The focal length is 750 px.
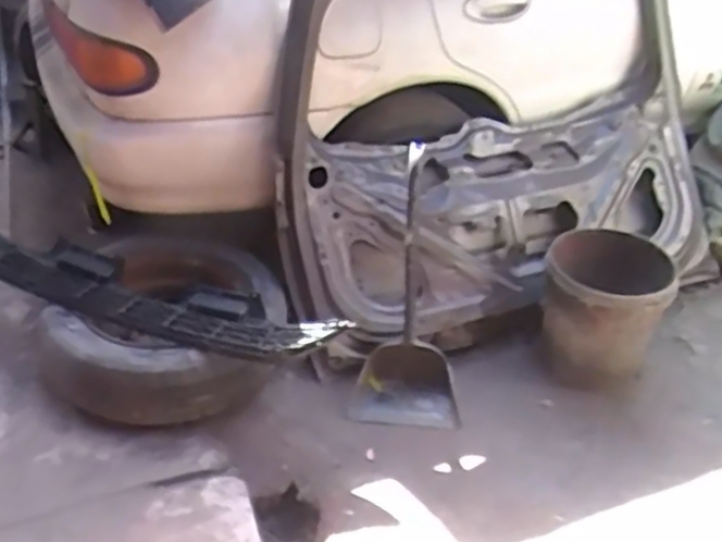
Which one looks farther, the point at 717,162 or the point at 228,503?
the point at 717,162

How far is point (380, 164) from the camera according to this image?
1.915m

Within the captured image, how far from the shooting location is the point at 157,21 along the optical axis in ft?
5.324

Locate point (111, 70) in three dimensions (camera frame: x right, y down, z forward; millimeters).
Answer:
(-577, -464, 1714)

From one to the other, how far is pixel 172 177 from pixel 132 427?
645 millimetres

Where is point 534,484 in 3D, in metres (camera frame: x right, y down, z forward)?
(0.378, 0.467, 1.649)

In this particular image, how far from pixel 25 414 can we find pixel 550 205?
137.0cm

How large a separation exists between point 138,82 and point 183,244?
1.604 ft

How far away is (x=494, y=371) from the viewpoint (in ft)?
6.310

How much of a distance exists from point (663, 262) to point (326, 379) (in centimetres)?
83.4

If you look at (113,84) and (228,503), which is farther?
(113,84)

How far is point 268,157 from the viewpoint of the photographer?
1.837m

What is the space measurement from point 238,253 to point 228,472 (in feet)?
1.990

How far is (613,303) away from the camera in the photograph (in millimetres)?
1657

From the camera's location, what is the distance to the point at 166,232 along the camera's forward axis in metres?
2.081

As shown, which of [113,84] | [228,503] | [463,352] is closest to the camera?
[228,503]

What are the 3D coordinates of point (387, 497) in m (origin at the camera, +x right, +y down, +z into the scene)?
(0.057, 0.490, 1.623)

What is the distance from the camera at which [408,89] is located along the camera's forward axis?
1.970 m

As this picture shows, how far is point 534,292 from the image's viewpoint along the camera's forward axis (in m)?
1.952

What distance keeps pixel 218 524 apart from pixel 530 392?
816 mm

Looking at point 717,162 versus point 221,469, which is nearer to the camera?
point 221,469

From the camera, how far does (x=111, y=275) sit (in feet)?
5.868

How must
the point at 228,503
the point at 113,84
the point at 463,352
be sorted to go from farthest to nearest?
1. the point at 463,352
2. the point at 113,84
3. the point at 228,503
